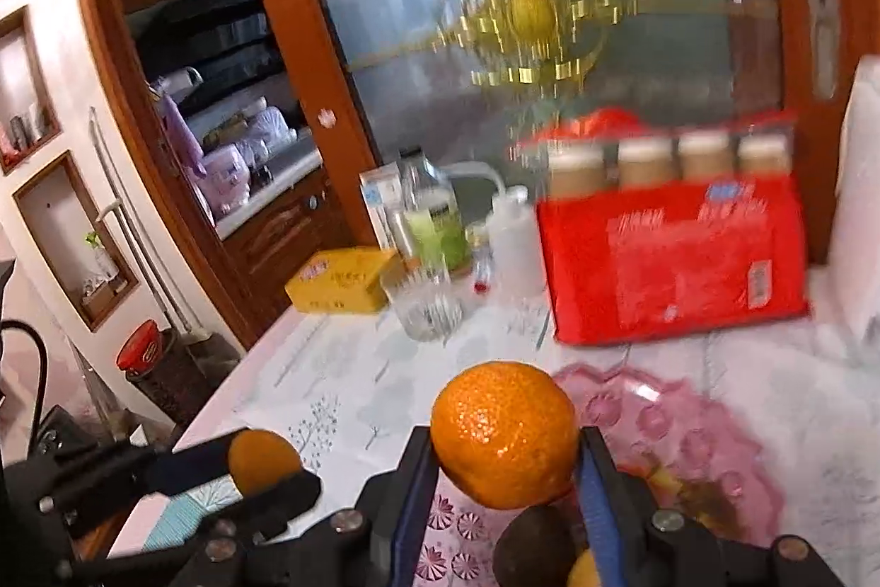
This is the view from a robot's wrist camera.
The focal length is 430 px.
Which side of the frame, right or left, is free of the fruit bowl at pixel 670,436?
left
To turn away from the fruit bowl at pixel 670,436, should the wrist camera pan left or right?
left
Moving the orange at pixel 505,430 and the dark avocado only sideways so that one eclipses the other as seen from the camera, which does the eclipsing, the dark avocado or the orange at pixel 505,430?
the orange
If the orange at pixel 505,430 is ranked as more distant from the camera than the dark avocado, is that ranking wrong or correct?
wrong
